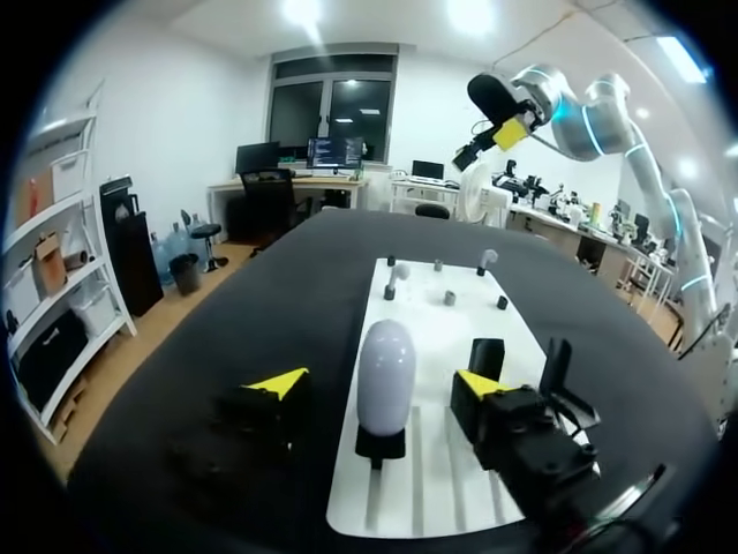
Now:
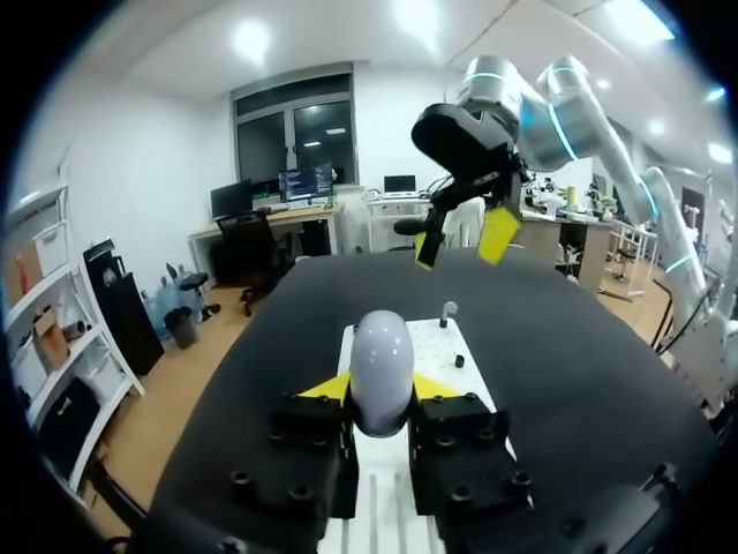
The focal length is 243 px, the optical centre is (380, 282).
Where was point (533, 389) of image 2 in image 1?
[573, 345]
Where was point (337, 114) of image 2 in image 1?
[375, 94]
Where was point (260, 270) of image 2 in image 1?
[274, 230]
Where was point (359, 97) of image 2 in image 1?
[400, 80]
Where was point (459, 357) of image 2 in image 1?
[502, 298]
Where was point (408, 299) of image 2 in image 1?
[436, 252]
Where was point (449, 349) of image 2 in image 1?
[489, 291]
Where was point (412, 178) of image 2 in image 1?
[440, 166]
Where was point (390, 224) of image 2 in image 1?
[412, 207]
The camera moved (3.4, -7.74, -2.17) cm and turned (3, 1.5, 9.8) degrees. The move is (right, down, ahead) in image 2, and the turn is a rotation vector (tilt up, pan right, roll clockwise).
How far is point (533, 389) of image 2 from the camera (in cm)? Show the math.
Same point in image 1: (573, 345)
Lens distortion: too large to triangulate
Estimated depth ≈ 20.7 cm
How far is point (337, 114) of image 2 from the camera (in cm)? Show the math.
Same point in image 1: (375, 94)
Lens distortion: too large to triangulate
Estimated depth ≈ 238.8 cm
